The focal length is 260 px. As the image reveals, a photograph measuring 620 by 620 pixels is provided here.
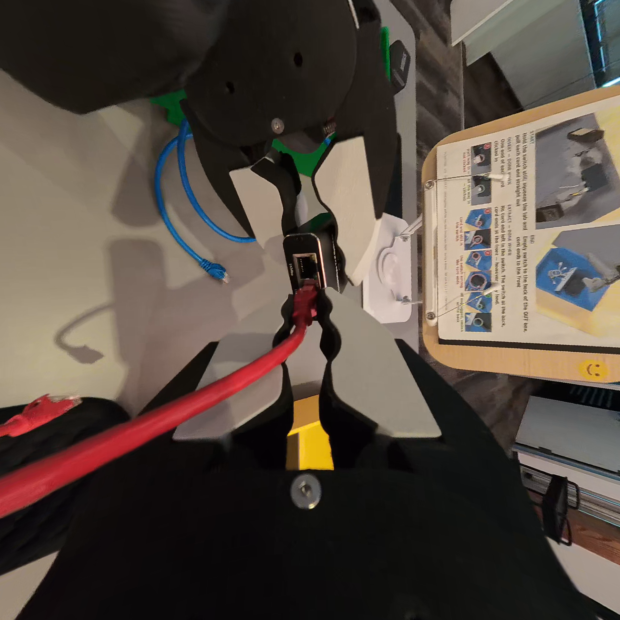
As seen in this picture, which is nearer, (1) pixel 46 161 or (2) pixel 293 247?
(2) pixel 293 247

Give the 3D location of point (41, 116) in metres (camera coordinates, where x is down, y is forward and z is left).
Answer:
(-0.173, 0.232, 0.240)

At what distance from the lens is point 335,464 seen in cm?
42.5

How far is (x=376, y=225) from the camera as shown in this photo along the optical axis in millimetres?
140

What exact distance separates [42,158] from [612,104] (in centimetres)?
59.2

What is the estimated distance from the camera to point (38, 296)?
0.230 metres

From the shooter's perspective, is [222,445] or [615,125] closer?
[222,445]

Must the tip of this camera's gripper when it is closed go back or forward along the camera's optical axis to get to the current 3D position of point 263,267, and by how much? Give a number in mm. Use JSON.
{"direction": "forward", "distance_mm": 224}

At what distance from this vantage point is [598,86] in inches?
137.51

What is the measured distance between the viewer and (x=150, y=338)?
28.3 centimetres

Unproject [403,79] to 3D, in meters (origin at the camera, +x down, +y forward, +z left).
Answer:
(-0.427, 0.482, -0.173)

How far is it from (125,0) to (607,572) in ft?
18.670

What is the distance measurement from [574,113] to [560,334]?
264mm

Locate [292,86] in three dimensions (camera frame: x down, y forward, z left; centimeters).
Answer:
(-8.8, 10.2, 0.7)

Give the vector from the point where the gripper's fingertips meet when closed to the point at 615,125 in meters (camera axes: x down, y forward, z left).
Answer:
(-0.201, 0.148, -0.345)

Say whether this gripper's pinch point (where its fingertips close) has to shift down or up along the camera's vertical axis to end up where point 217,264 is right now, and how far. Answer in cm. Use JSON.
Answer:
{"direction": "up", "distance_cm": 4.9}

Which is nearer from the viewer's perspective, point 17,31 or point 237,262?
point 17,31

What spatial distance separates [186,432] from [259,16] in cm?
13.6

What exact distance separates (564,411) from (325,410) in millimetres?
5023

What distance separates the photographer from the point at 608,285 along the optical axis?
29.7 centimetres

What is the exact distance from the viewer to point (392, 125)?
0.108 metres

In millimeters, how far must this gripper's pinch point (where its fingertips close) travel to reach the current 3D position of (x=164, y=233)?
232

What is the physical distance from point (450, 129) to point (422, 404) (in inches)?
124.71

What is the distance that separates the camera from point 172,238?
29.6 cm

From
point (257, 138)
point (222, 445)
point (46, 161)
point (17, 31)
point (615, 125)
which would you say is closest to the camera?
point (17, 31)

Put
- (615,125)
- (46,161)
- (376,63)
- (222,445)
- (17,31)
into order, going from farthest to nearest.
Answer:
(615,125) > (46,161) > (376,63) > (222,445) > (17,31)

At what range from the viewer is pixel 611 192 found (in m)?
0.295
